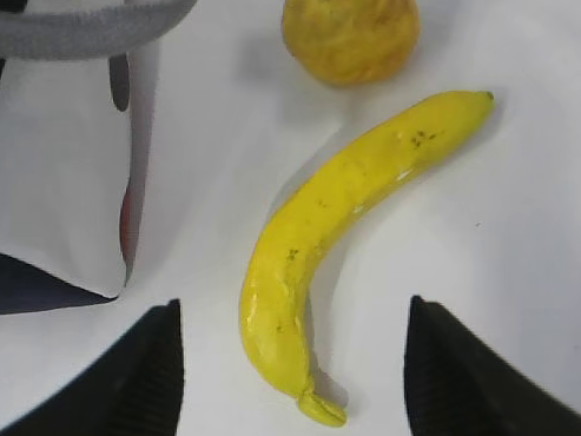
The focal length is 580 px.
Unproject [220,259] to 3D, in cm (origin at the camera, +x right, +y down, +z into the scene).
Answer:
(-3.8, 2.3, 31.8)

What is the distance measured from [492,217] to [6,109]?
0.780ft

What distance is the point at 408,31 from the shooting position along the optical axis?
0.299 metres

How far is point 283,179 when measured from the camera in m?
0.328

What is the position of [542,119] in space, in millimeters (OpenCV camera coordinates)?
(142, -55, 325)

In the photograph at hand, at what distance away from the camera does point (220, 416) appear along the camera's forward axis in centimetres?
29.7

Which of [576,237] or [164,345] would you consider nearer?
[164,345]

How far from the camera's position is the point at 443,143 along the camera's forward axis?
294mm

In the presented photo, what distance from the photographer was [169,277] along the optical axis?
1.044 ft

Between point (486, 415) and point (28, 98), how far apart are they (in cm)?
21.5

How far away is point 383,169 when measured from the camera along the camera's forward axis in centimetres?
28.9

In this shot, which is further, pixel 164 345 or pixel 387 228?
pixel 387 228

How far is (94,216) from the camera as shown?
27.6cm

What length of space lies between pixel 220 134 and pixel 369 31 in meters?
0.104

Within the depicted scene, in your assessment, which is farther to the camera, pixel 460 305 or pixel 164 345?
pixel 460 305

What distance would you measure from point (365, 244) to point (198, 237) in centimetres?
9.3

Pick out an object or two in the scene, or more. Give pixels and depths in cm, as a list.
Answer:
- banana (331, 223): 28.4 cm
- pear (349, 18): 28.6 cm

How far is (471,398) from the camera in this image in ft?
0.273
